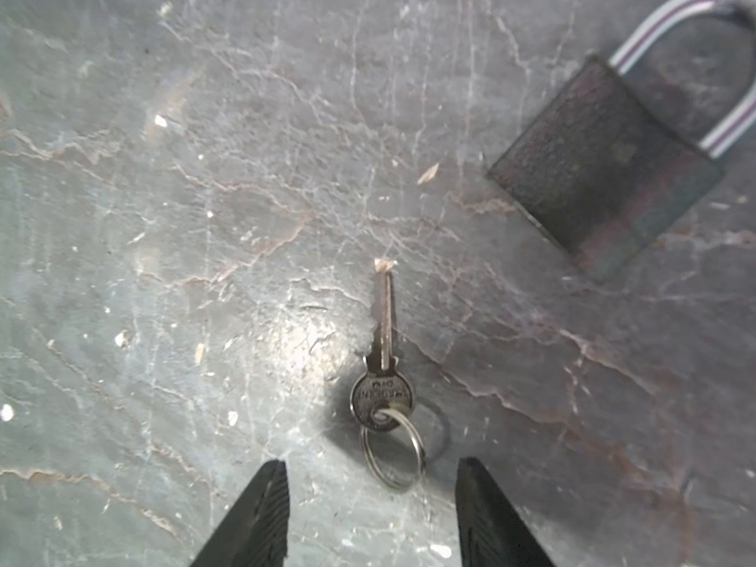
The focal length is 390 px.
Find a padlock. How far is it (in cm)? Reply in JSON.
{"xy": [602, 174], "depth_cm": 7.2}
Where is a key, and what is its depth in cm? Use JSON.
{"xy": [384, 389], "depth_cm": 10.5}
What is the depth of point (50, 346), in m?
0.141
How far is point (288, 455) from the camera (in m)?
0.118
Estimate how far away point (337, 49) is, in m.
0.095
